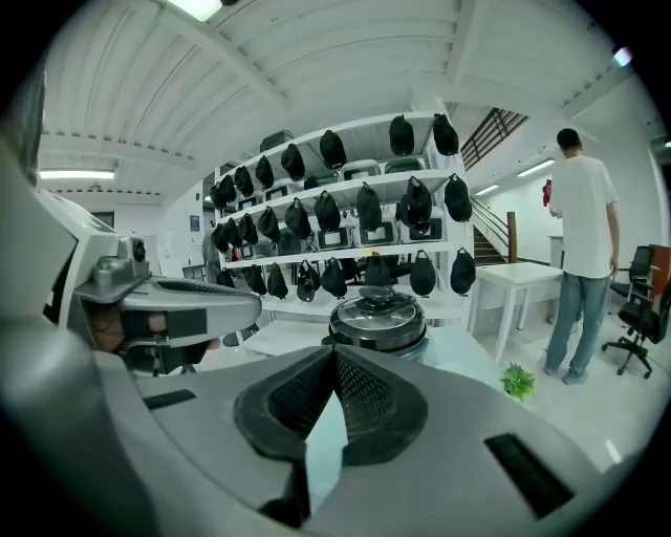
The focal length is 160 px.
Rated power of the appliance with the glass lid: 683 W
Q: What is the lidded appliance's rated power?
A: 683 W
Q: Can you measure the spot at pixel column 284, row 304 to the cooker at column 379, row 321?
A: ~100.5 centimeters
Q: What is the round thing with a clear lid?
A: It is a cooking pot or electric cooker with a dark rim and a glass lid.
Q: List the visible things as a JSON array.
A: ["gripper", "cooker with glass lid", "white shelves", "black bags", "white tables", "person", "office chairs", "green plant", "staircase", "ceiling lights"]
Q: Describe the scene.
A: A gripper points toward a white table holding a cooker with a glass lid, in a bright white room. Behind it, white shelves are hung with rows of black bags. On the right, a person in a white T-shirt and jeans stands near office chairs, with a staircase further back.
